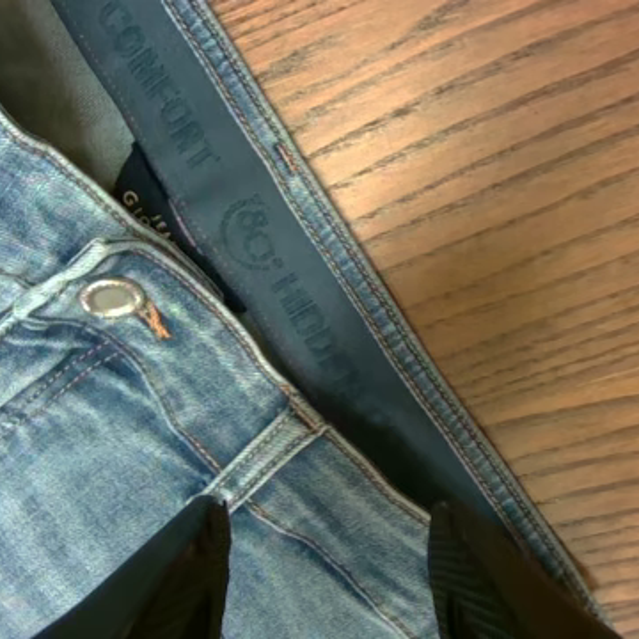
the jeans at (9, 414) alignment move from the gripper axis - 4.0 inches left, then 1.3 inches down
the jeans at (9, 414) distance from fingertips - 5.3 inches
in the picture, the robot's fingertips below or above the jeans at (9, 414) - below
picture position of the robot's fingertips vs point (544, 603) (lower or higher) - higher
